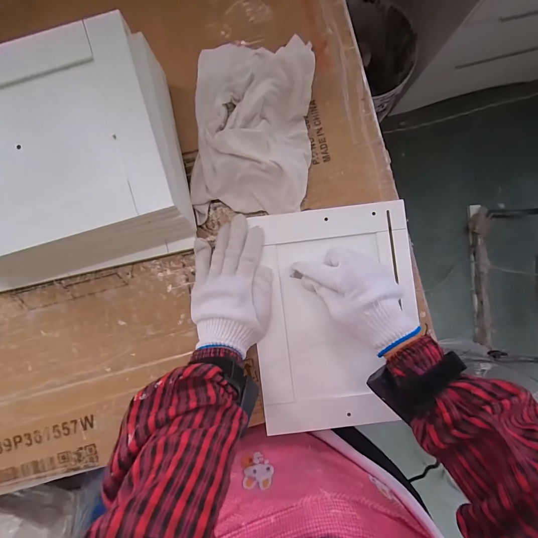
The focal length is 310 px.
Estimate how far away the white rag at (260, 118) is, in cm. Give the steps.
Edge pixels: (253, 48), (247, 214)
Real span: about 21.3 cm
Apparent span = sqrt((253 - 247)^2 + (214 - 48)^2) = 166 px
Distance from the camera = focal length * real span / apparent span = 310 * 21.3 / 166 = 39.8 cm
